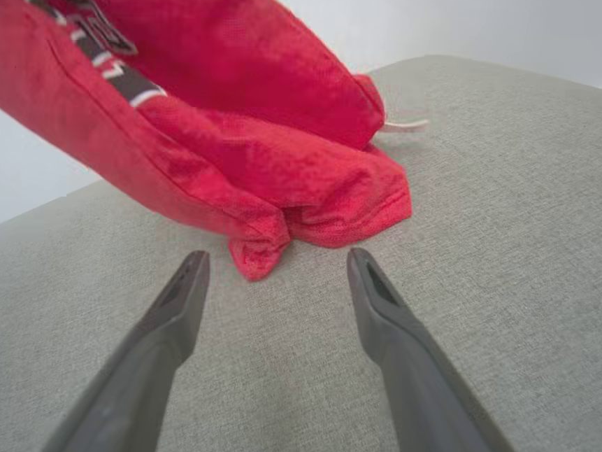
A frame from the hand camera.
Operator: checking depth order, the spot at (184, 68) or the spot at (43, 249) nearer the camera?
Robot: spot at (184, 68)
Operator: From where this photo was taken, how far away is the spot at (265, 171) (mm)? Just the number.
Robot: 190
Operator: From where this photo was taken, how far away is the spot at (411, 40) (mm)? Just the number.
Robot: 664
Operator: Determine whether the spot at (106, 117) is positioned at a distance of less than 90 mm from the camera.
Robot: No
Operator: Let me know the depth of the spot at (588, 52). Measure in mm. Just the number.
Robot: 759
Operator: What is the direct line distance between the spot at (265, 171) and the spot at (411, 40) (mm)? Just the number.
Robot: 612
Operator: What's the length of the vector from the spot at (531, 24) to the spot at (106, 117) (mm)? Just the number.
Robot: 849
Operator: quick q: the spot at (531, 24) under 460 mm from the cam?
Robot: No
